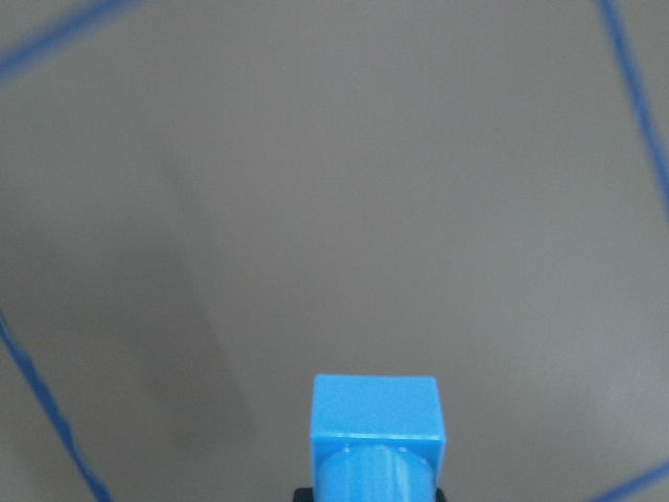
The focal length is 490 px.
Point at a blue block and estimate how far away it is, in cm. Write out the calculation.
Location: (368, 441)
Endpoints: (310, 438), (445, 438)
Size in the image = 445 - 310 = 135 px
Physical size ≈ 3.8 cm
Depth = focal length × physical size / size in the image = 490 × 3.8 / 135 = 13.8 cm
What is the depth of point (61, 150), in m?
0.285
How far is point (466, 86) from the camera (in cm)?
29.0
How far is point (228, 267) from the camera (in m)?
0.298
